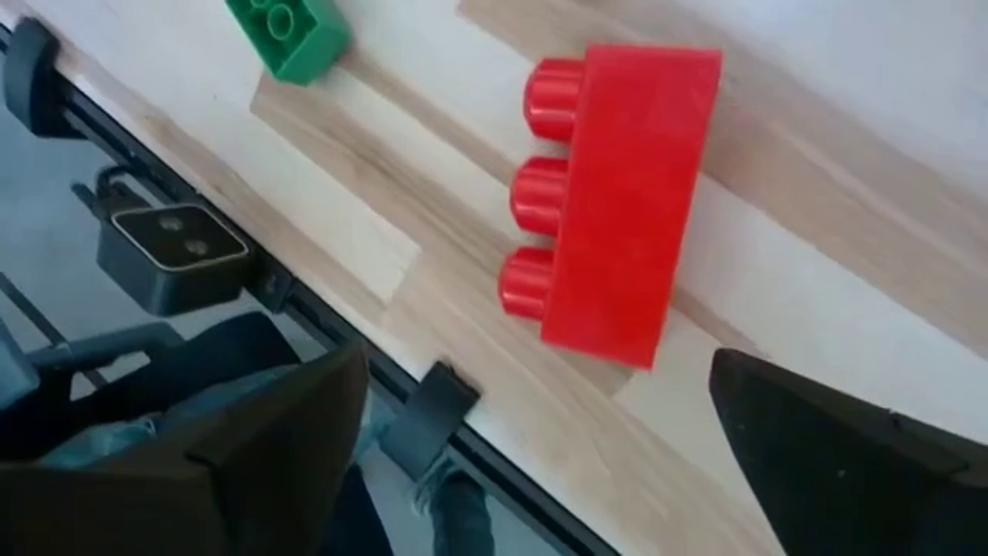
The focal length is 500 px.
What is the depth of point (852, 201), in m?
0.15
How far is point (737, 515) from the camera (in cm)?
18.7
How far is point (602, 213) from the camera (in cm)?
15.4
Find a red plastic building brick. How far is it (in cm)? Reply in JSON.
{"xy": [619, 102], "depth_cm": 14.6}
